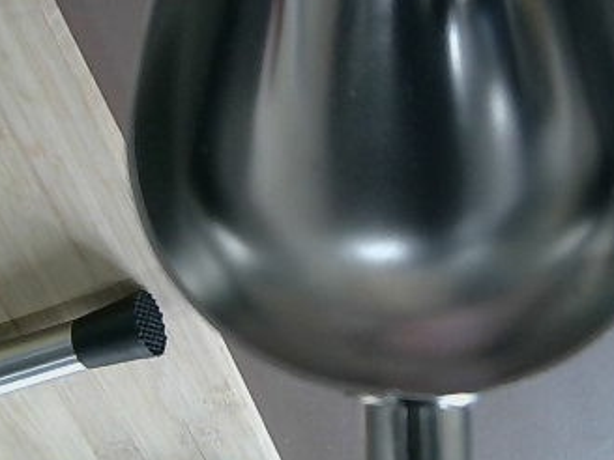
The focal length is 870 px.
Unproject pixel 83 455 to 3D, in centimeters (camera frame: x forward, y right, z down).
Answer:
(46.6, -11.8, 11.9)

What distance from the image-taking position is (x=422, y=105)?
122 millimetres

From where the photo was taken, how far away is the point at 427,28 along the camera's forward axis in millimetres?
122

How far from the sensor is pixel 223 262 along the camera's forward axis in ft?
0.44

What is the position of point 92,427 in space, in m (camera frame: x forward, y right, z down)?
(0.456, -0.111, 0.102)

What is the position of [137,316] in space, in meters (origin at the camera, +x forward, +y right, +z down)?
(0.398, -0.077, 0.039)

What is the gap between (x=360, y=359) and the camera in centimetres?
12.6

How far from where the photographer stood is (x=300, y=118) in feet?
0.41

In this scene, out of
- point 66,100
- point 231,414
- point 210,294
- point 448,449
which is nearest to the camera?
point 448,449

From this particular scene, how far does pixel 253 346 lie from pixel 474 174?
4.5 cm

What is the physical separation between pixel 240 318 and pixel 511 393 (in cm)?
36.4

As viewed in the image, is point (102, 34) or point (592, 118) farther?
point (102, 34)

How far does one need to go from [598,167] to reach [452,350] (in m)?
0.04

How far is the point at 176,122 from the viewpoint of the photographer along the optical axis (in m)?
0.14

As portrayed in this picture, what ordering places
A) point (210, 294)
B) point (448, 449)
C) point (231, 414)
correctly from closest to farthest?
point (448, 449)
point (210, 294)
point (231, 414)

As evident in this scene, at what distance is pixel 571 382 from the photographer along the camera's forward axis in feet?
1.53

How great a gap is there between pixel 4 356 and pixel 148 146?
0.972 feet

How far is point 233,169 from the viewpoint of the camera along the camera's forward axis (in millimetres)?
132

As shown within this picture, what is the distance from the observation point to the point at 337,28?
12.4 cm

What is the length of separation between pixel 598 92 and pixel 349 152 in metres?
0.04

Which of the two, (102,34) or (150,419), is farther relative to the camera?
(150,419)

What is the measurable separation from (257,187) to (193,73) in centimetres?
2.3

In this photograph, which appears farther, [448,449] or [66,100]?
[66,100]
